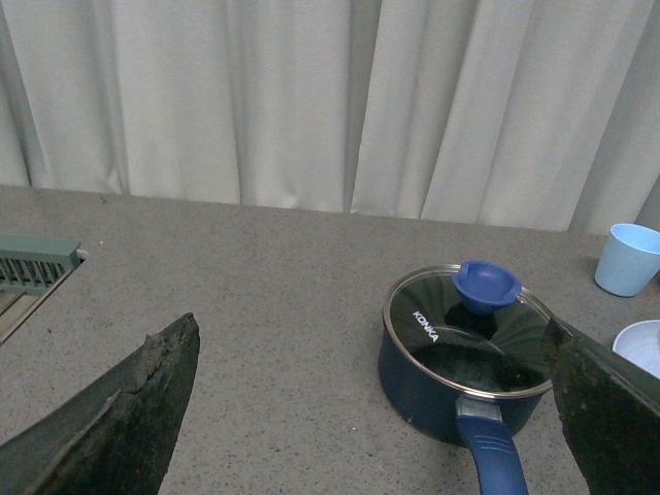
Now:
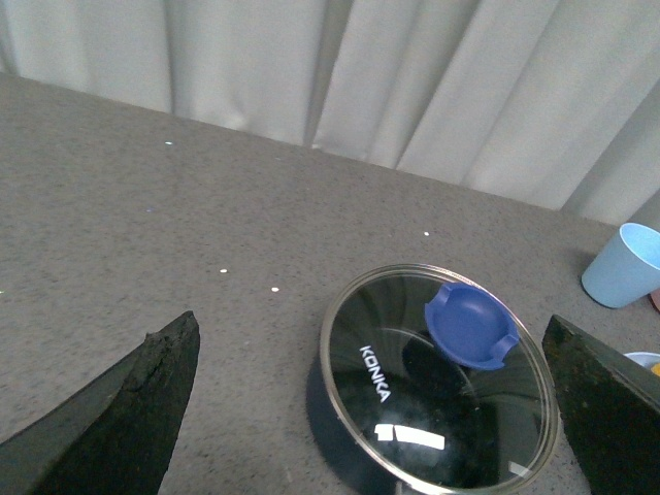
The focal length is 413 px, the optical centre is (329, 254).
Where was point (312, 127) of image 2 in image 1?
[349, 196]
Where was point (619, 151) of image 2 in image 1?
[602, 173]
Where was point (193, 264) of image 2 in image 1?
[277, 299]
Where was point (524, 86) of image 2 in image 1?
[507, 137]
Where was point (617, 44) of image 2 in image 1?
[568, 96]
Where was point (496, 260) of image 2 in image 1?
[517, 273]
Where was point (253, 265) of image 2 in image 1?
[321, 296]
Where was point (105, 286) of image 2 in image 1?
[219, 319]
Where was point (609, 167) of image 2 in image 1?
[599, 188]
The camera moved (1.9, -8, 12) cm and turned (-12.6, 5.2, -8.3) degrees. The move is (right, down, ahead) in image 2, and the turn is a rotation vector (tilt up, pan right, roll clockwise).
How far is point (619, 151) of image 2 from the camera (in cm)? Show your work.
Match in image 1: (602, 173)
Lens distortion: small
Without the rotation = (602, 173) rotated by (12.6, -5.2, 8.3) degrees = (580, 120)
Parallax in x = 580 − 619 = -39 px
Pixels from centre = 580 − 329 = 251 px
Depth = (focal length × move right − pixels from centre × move ahead) ÷ parallax = (413 × 1.9 − 251 × 12) ÷ (-39) = (784.7 − 3012) ÷ (-39) = -2227.3 ÷ (-39) = 57.1 cm
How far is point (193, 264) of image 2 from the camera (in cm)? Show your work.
Match in image 1: (277, 299)
Lens distortion: small
Without the rotation = (277, 299) rotated by (12.6, -5.2, 8.3) degrees = (239, 197)
Parallax in y = 197 − 264 = -67 px
Pixels from centre = 197 − 254 = -57 px
Depth = (focal length × move down − pixels from centre × move ahead) ÷ parallax = (413 × (-8) − (-57) × 12) ÷ (-67) = (-3304 − (-684)) ÷ (-67) = -2620 ÷ (-67) = 39.1 cm
